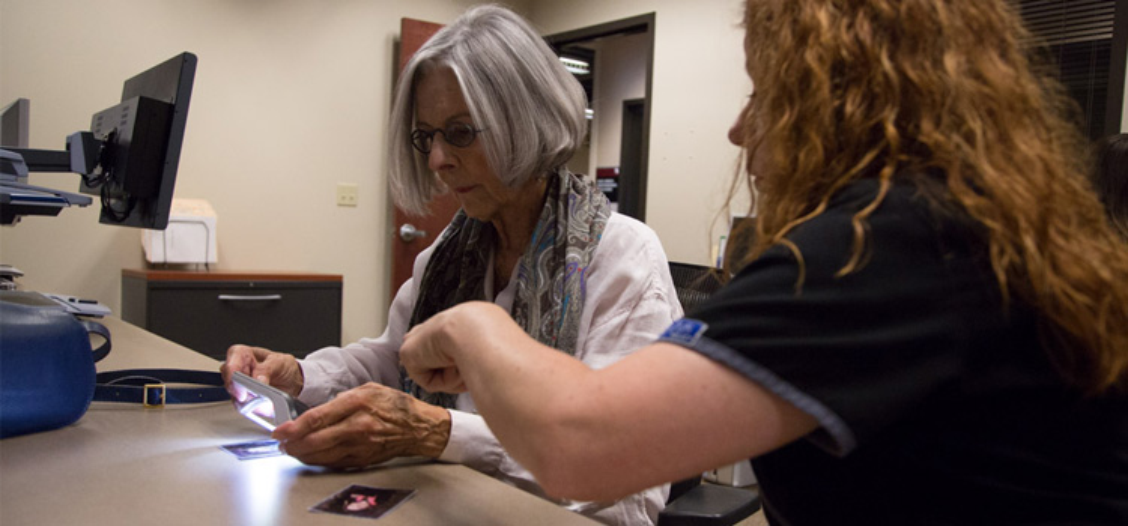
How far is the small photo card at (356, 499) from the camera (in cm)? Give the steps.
Endpoints: (309, 510), (414, 492)
Real span ~ 11.4 cm
Span in pixels = sqrt((414 - 309)**2 + (510 - 492)**2) = 107 px
Focal length ~ 770 px
Depth = focal length * real span / span in pixels = 770 * 11.4 / 107 = 82.0 cm
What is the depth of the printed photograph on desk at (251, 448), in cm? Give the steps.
Endpoints: (222, 449), (277, 443)
Real span ~ 7.3 cm
Span in pixels = sqrt((277 - 222)**2 + (449 - 443)**2) = 55 px
Depth = focal length * real span / span in pixels = 770 * 7.3 / 55 = 102.2 cm
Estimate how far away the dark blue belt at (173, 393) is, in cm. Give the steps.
Endpoints: (94, 387), (224, 387)
Real span ~ 21.7 cm
Span in pixels = 224 - 94 = 130 px
Depth = focal length * real span / span in pixels = 770 * 21.7 / 130 = 128.5 cm
